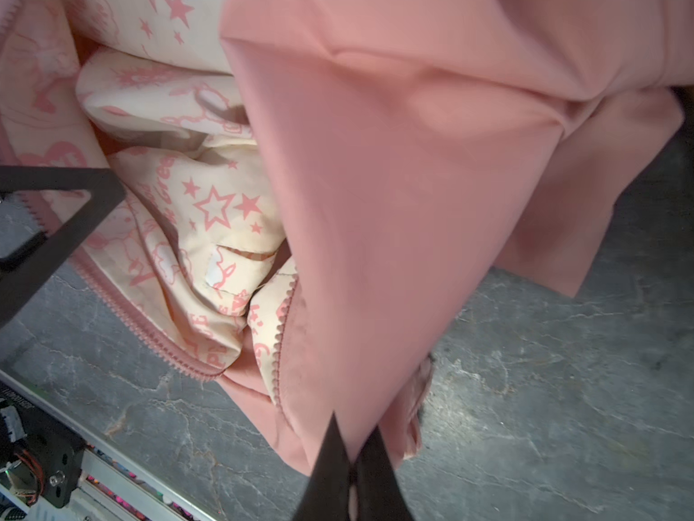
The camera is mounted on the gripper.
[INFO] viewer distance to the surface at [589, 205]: 0.17 m
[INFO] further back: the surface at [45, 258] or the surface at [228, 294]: the surface at [228, 294]
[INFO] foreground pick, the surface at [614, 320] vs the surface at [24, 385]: the surface at [614, 320]
